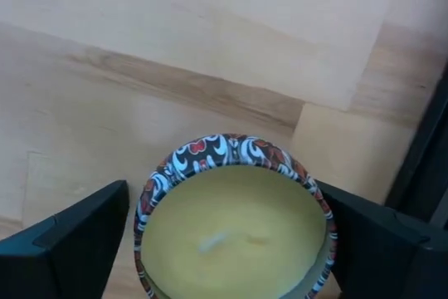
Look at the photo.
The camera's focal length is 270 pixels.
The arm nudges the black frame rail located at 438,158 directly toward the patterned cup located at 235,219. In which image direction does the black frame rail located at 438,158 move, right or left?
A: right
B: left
B
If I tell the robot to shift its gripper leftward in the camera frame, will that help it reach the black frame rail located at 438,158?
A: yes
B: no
B
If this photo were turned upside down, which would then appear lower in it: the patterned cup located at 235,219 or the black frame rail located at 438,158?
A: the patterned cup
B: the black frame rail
B
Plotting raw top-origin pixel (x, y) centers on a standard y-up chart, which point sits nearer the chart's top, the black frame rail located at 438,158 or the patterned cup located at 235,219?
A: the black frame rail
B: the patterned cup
B
